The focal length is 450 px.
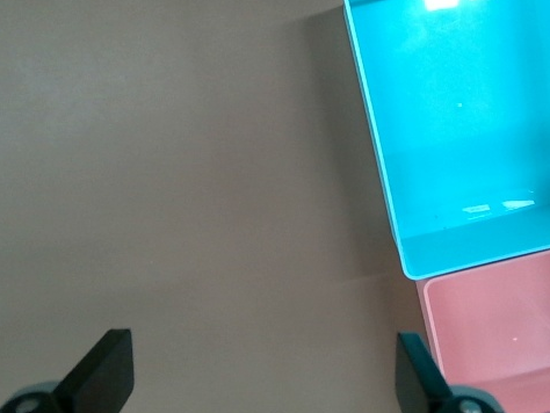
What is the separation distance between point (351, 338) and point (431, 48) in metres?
0.384

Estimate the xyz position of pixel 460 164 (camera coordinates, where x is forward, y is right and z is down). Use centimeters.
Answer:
(54.3, 23.0, -5.3)

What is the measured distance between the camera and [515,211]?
552 mm

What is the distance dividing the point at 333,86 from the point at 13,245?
1.502ft

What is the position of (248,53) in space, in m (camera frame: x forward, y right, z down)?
(0.527, -0.031, -0.182)

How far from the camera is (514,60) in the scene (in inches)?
20.07

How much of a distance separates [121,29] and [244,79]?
0.515 ft

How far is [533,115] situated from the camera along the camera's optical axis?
1.717 ft

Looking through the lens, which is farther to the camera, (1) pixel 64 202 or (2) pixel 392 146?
(1) pixel 64 202

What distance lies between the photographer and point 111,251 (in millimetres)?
594

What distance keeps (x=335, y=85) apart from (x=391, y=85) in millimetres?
67

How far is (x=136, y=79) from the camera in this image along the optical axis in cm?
54.2

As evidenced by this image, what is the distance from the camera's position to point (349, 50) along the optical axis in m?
0.520

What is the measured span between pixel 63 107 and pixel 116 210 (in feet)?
0.466

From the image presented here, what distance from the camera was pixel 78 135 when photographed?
0.561 meters

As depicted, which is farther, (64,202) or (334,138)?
(64,202)

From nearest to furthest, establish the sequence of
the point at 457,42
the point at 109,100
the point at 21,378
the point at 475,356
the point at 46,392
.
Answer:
the point at 46,392 < the point at 457,42 < the point at 109,100 < the point at 475,356 < the point at 21,378

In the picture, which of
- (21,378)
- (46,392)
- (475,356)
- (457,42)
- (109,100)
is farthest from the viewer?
(21,378)

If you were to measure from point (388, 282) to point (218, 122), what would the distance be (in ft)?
0.976

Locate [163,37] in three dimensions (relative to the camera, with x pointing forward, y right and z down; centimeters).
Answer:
(52.8, -13.3, -20.1)

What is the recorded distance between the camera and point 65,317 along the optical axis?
61.8cm

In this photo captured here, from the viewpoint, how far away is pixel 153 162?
56.4 centimetres
